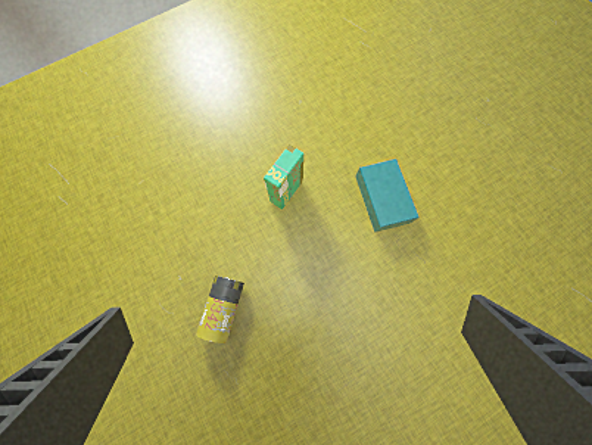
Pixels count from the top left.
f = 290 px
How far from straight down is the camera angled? 15 degrees
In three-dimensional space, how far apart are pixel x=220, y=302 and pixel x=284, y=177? 0.113 m
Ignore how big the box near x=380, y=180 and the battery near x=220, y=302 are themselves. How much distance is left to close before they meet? 0.128 m
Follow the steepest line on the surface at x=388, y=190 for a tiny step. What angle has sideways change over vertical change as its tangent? 90 degrees
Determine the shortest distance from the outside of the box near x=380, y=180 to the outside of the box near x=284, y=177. 0.053 m
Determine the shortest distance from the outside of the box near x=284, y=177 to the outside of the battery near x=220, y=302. 0.077 m
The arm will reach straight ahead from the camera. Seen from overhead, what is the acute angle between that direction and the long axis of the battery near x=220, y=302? 16 degrees
